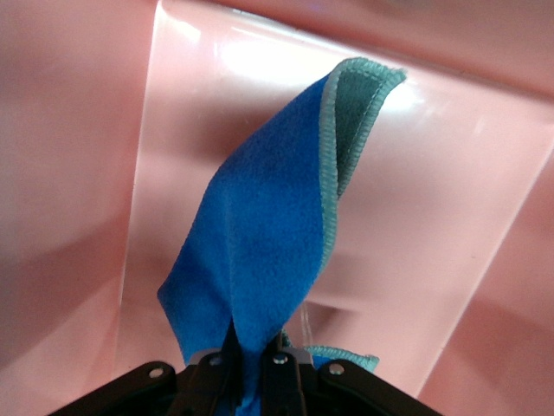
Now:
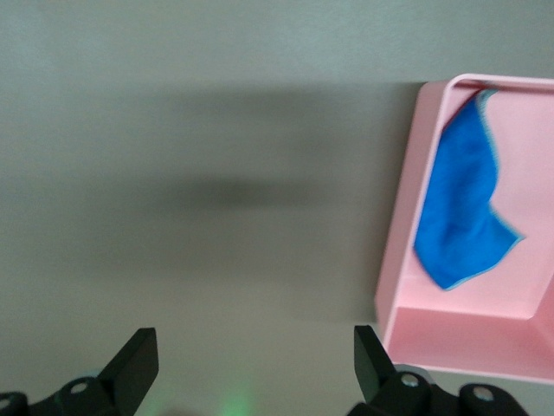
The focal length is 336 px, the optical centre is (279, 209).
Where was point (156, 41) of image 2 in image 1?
out of view
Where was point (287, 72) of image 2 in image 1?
out of view
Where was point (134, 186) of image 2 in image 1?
out of view
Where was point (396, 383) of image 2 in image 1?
on the gripper
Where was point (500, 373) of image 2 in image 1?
out of view
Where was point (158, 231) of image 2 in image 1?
out of view
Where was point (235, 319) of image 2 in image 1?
out of view
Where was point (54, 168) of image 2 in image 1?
out of view
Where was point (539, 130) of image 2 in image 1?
[391, 142]
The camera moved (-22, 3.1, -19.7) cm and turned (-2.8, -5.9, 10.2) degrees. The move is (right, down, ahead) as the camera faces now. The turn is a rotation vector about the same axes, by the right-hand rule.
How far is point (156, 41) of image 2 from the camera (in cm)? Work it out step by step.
In image 1: out of view, so can't triangulate
Depth ≈ 37.2 cm
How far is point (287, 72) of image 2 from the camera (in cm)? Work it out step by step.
In image 1: out of view, so can't triangulate
Depth ≈ 37.2 cm
